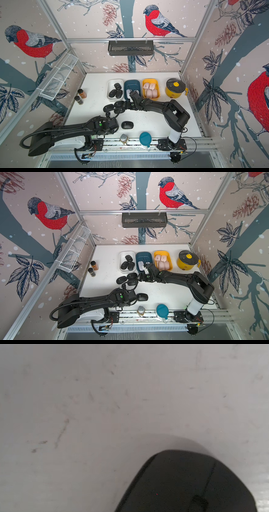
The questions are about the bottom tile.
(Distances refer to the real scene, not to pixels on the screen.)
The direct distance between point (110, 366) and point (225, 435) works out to 6.2 cm.
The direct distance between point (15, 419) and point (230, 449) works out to 10.7 cm.
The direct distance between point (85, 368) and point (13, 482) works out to 6.8 cm.
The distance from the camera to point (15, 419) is 11.3 cm.
